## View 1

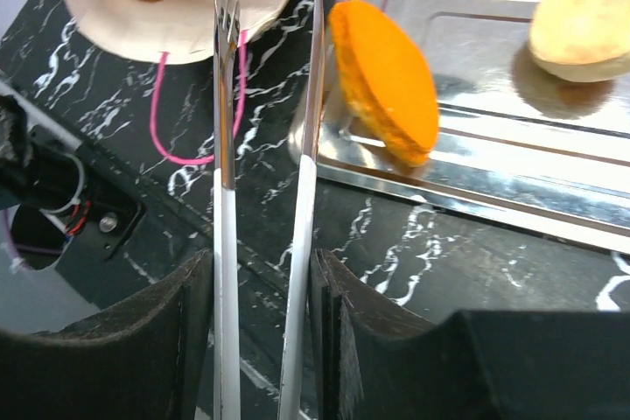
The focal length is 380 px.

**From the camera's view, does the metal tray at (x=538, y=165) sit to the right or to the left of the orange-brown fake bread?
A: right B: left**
A

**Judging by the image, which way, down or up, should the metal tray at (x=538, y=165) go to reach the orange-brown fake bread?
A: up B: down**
A

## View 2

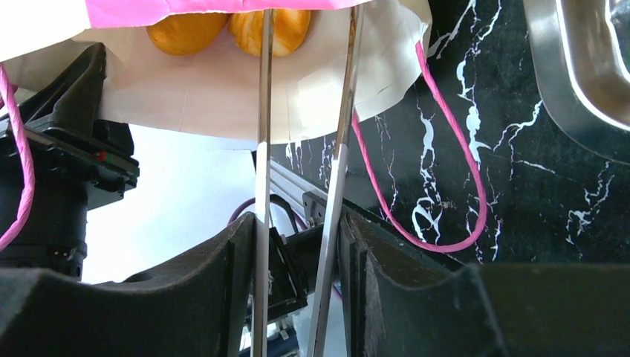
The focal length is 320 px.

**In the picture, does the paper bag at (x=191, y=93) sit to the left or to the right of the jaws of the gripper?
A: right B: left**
B

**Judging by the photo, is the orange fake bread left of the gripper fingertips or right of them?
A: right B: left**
B

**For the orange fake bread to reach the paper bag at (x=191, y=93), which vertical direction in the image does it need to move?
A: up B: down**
B

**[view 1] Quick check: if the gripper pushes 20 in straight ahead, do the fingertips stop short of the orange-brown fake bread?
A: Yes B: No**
B

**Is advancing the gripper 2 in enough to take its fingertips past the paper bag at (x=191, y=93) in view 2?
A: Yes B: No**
B

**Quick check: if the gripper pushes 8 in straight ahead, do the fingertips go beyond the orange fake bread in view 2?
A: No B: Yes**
B

